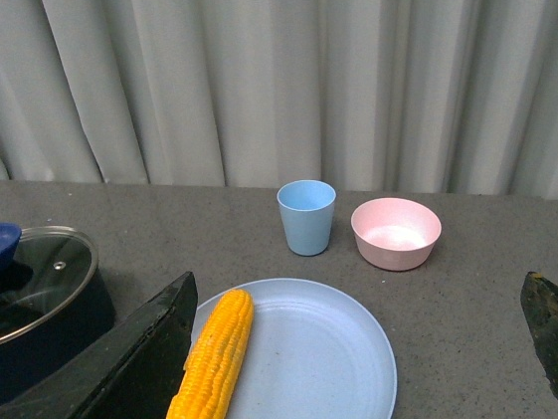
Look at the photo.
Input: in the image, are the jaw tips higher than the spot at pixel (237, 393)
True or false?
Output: true
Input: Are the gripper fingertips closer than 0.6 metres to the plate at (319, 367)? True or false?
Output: true
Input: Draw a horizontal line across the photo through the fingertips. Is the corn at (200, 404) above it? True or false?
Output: false
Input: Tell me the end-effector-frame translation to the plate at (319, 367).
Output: 0.008 metres to the left, then 0.273 metres down, then 0.174 metres forward
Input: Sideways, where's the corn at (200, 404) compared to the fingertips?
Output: 0.100 metres to the left
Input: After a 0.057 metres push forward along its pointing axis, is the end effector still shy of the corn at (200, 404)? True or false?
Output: true
